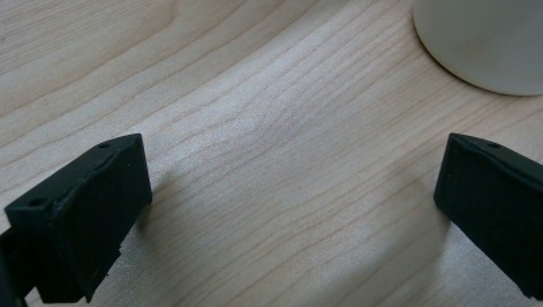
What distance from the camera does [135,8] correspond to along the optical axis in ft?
0.411

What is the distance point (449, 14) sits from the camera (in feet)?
0.334

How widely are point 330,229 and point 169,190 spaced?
5.4 centimetres

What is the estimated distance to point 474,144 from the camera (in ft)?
0.236

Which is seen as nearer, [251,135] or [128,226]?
[128,226]

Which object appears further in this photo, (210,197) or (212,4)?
(212,4)

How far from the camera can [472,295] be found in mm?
85

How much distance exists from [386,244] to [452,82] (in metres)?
0.070

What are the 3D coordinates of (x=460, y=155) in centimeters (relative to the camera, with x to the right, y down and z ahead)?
(4.9, 0.1, 7.5)

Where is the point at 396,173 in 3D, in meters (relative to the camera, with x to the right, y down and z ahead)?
(0.043, 0.007, 0.099)

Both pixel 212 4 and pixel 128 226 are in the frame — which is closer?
pixel 128 226

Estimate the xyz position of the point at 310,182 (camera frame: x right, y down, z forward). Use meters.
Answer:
(0.013, 0.010, 0.097)

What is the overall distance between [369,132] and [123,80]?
95 millimetres

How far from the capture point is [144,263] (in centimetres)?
8.8

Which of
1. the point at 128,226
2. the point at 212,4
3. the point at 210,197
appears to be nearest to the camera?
the point at 128,226

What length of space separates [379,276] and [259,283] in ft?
0.117

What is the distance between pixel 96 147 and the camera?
7.4 cm

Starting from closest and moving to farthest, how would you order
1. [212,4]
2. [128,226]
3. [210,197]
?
[128,226] < [210,197] < [212,4]

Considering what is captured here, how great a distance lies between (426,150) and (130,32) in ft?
0.408

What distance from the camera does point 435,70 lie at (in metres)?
0.115

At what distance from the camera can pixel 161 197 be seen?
0.095m

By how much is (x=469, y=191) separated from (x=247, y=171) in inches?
2.51

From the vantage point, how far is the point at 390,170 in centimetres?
9.9
